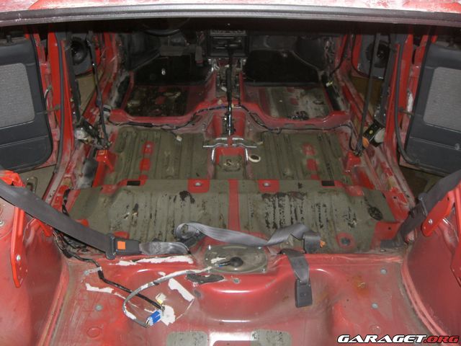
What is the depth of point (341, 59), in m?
2.775
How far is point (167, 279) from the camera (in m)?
1.355
